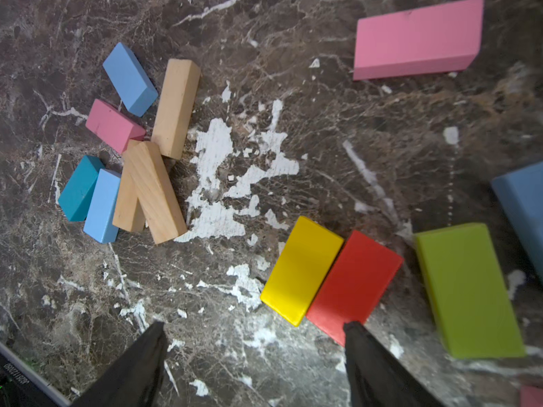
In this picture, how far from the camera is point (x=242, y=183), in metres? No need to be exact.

0.18 metres from the camera.

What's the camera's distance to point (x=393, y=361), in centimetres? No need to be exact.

Its depth is about 8 centimetres.

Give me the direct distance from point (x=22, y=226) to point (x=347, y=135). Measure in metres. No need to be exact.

Straight line: 0.39 metres.

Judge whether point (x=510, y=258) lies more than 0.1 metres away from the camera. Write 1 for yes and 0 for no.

1

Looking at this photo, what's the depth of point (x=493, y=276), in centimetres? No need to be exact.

That's 12 centimetres.

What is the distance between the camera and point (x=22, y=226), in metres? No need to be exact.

Depth: 0.26 metres.

